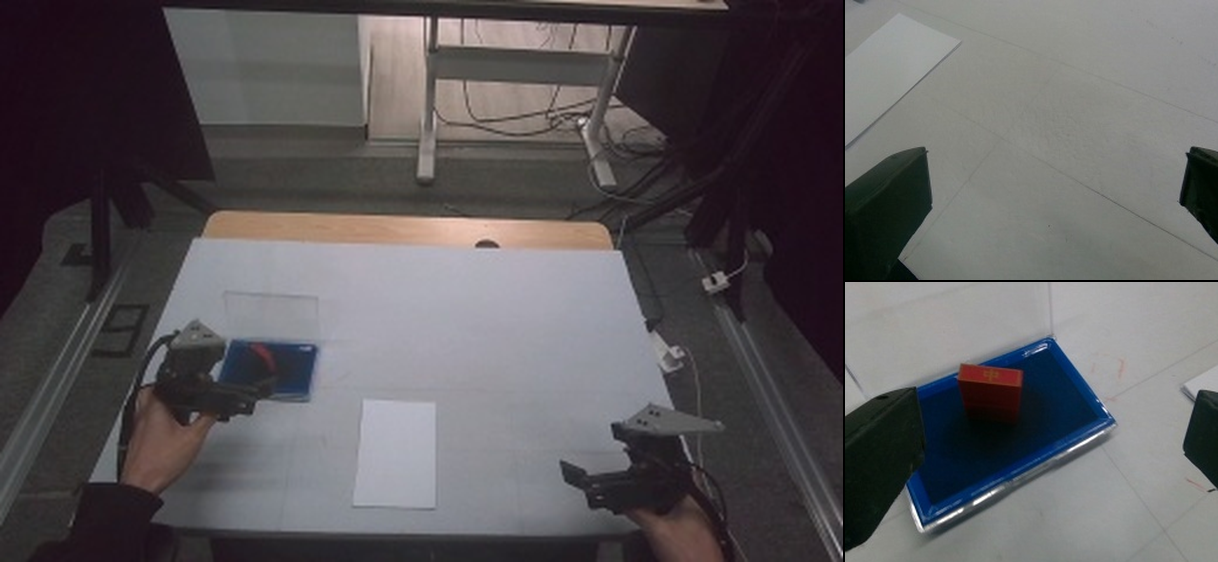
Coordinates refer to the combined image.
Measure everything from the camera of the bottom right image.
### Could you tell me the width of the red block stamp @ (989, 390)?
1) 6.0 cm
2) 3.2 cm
2

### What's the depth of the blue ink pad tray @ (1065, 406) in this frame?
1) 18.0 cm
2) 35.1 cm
1

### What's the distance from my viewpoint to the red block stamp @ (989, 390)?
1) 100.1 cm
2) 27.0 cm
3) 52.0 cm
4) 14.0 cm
4

